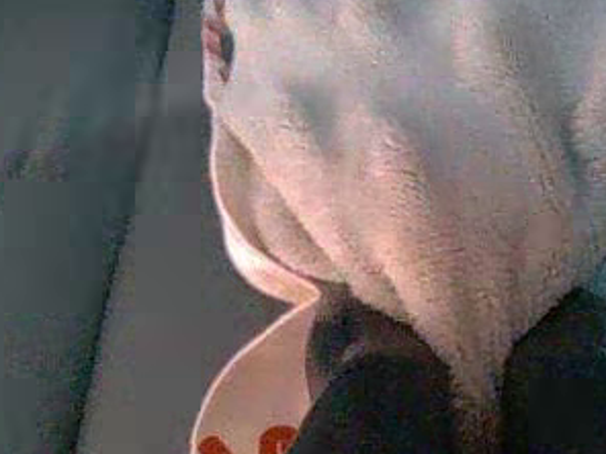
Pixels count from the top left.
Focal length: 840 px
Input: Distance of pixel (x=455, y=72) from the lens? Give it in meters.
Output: Approximately 0.101 m
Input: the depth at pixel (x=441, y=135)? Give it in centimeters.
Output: Approximately 9.2 cm
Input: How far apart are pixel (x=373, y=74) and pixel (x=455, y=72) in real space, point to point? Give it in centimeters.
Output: Approximately 1.0 cm
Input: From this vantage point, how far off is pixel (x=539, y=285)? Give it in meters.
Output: Approximately 0.081 m
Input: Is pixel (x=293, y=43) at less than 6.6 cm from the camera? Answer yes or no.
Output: No
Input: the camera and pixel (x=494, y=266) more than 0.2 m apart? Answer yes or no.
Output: No
